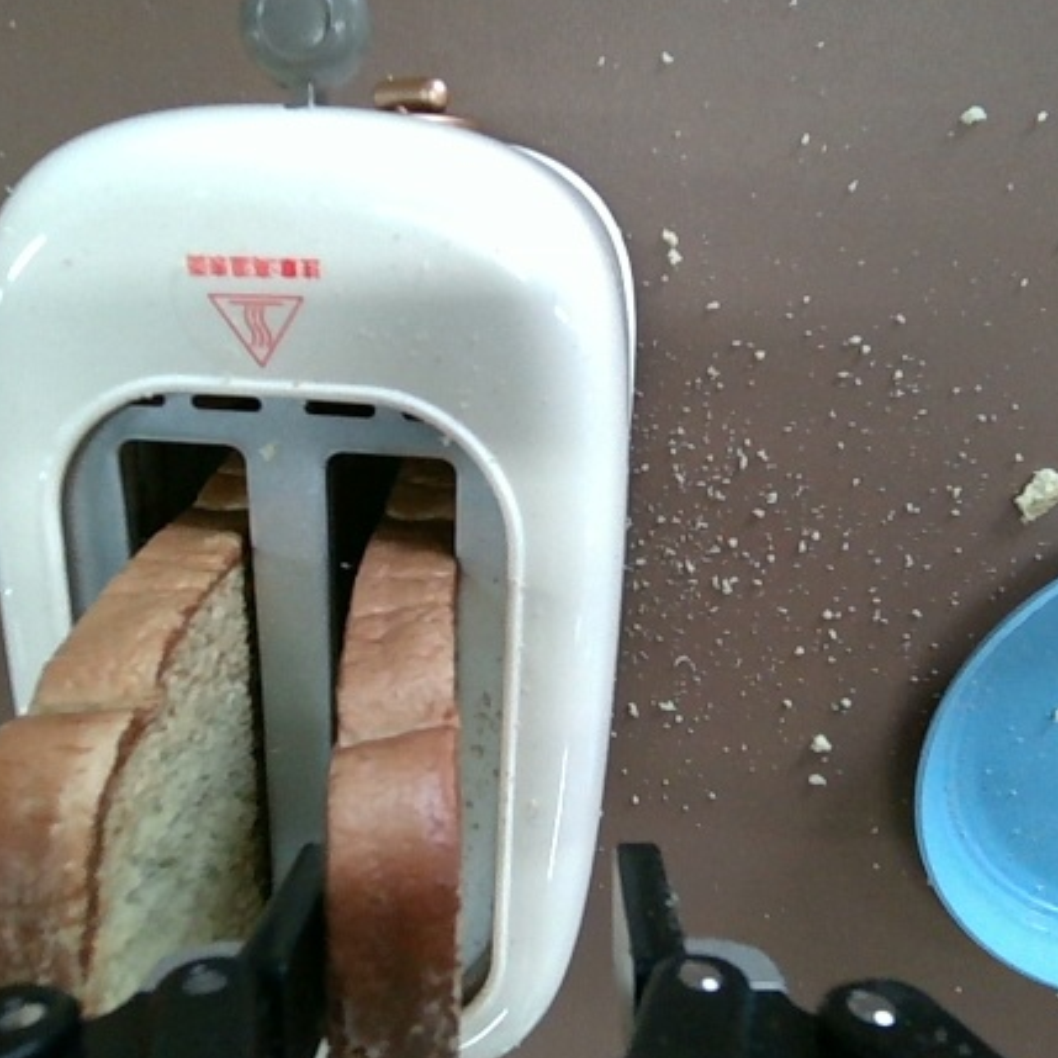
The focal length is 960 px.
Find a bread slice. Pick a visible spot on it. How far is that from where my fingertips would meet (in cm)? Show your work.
Where the fingertips would meet: pixel (481, 894), depth ≈ 16.4 cm
Bread slice: pixel (393, 893), depth ≈ 13.0 cm
Ahead = object depth - fingertip depth = 13.0 - 16.4 = -3.4 cm
Right of the fingertips ≈ -1.0 cm
Down from the fingertips ≈ -1.3 cm
Straight-line distance = sqrt(ahead^2 + right^2 + down^2) = sqrt((-3.4)^2 + (-1.0)^2 + (-1.3)^2) = 3.8 cm
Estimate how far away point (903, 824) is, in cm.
38.0
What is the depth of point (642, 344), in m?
0.326
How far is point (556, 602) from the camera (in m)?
0.188
